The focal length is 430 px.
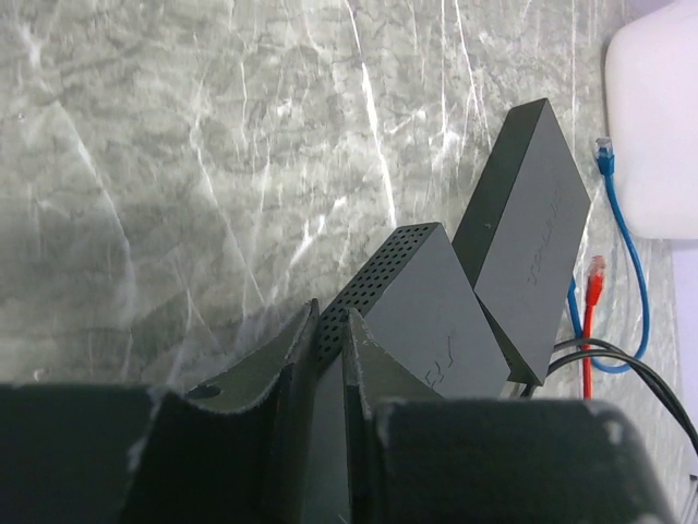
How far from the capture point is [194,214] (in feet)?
0.463

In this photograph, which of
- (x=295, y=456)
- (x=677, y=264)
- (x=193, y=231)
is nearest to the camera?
(x=295, y=456)

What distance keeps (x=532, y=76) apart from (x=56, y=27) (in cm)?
31.4

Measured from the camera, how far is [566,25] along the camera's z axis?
378 millimetres

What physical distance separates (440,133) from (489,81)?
0.243 feet

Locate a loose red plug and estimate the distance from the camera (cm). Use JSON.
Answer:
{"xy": [596, 278], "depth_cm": 38.7}

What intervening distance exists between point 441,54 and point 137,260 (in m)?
0.201

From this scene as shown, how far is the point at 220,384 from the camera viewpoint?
0.079 m

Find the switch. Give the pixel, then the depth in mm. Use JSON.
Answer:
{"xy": [420, 311], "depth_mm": 173}

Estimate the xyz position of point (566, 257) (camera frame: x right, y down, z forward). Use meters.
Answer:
(0.149, -0.005, 0.289)

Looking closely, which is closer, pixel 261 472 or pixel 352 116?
pixel 261 472

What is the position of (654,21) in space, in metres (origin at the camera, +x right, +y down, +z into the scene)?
(0.296, -0.234, 0.407)

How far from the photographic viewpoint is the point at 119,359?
0.407ft

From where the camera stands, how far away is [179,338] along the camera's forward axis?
0.136 m

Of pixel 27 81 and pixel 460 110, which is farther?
pixel 460 110

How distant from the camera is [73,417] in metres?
0.032

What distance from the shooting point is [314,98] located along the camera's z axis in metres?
0.177

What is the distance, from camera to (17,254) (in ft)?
0.357
